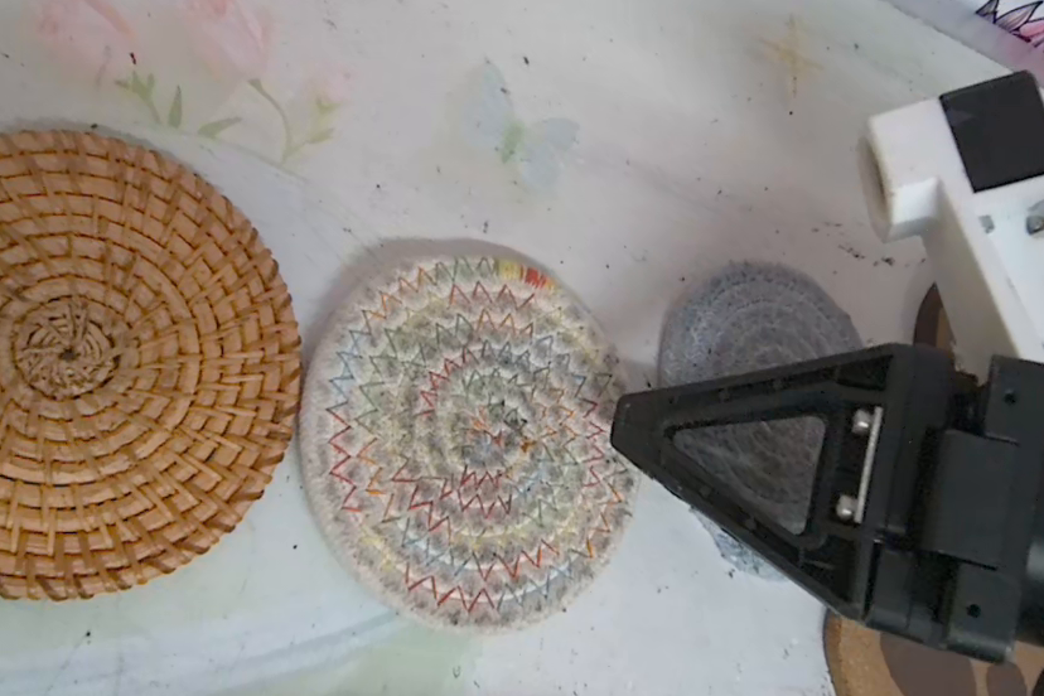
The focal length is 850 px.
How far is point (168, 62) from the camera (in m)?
0.23
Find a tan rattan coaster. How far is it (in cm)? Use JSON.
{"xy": [43, 363], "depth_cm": 20.0}
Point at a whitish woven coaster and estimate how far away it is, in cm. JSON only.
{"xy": [462, 433], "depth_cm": 24.5}
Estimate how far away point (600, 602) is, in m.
0.26
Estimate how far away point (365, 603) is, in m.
0.23
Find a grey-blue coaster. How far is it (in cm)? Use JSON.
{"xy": [749, 317], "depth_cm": 31.2}
